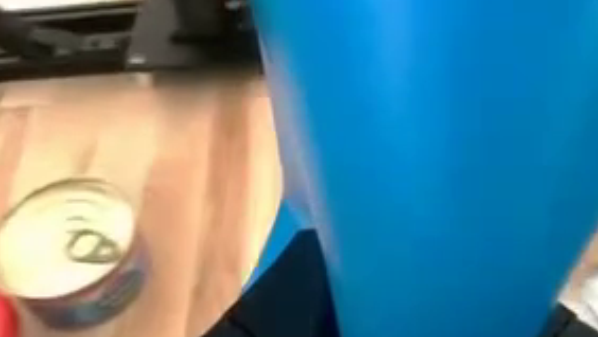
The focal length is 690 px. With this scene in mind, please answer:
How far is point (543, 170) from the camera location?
0.206 ft

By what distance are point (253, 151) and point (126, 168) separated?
9.2 cm

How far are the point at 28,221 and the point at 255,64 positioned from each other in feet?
0.707

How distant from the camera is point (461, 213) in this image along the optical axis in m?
0.065

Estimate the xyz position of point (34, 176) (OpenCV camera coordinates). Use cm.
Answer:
(-19.0, 0.6, 50.1)

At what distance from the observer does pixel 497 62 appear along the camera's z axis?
2.32 inches

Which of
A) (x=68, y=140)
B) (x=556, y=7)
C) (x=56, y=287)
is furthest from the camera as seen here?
(x=68, y=140)

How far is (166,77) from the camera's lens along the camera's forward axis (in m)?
0.557

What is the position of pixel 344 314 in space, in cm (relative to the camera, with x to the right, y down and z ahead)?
(0.5, 1.6, 7.6)

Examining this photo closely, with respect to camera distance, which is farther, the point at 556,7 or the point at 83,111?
the point at 83,111

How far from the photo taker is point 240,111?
0.521 m

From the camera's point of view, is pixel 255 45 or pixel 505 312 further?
pixel 255 45

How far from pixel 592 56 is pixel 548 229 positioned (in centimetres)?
1.7

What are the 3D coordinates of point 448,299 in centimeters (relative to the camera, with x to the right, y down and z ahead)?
(1.5, 1.3, 6.8)

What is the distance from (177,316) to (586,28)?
1.248ft

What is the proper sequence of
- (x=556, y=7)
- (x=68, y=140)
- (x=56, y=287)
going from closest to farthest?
(x=556, y=7) → (x=56, y=287) → (x=68, y=140)

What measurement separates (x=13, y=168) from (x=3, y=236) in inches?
4.28

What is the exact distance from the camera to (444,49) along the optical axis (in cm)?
6.0

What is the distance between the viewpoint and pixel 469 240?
66mm

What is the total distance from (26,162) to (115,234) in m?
0.147

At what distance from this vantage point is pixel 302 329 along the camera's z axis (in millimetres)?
73

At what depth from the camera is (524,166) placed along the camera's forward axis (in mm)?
62
